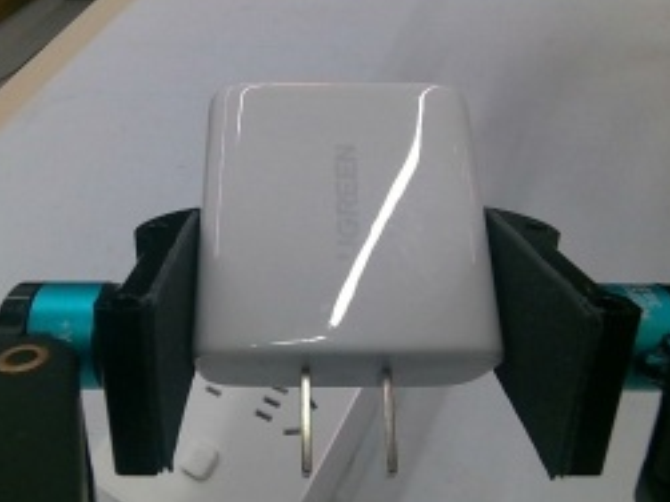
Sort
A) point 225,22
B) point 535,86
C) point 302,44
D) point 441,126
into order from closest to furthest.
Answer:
point 441,126 → point 535,86 → point 302,44 → point 225,22

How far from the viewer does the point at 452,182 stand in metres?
0.088

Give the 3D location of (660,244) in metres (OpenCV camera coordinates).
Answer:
(0.156, -0.003, 0.291)

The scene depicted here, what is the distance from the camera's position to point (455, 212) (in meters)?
0.086

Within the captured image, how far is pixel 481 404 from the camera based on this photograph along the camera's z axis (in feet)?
0.822

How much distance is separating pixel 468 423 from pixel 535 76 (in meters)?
0.249

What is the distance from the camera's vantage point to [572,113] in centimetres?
36.1

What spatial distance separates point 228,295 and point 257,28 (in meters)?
0.461

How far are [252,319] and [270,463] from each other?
155 mm

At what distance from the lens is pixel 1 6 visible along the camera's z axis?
2307 millimetres

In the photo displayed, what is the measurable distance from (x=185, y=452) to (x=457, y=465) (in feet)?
0.353

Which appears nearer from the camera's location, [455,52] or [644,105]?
[644,105]

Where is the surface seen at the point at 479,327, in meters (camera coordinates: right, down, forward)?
(0.019, 0.010, 0.081)

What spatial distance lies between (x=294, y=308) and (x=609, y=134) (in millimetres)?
322

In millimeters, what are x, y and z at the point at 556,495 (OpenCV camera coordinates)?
(82, 92, 224)

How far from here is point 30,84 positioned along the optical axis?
20.12 inches

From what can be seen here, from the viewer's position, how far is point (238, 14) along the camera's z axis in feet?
1.688

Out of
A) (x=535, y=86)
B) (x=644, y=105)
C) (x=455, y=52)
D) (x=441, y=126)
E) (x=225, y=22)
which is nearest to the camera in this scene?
(x=441, y=126)

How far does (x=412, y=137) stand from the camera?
0.090 m

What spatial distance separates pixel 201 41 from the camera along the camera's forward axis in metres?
0.495

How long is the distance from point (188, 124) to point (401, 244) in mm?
366

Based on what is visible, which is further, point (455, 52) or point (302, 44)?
point (302, 44)

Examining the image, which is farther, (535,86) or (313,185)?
(535,86)
